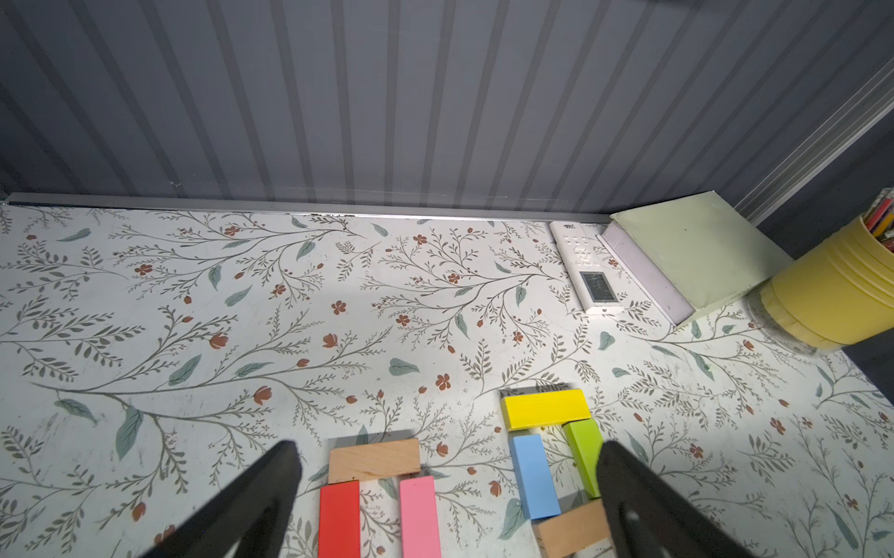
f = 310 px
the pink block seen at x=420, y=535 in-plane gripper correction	left by 0.8 inches; down by 7.4 inches
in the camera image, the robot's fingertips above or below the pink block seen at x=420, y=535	above
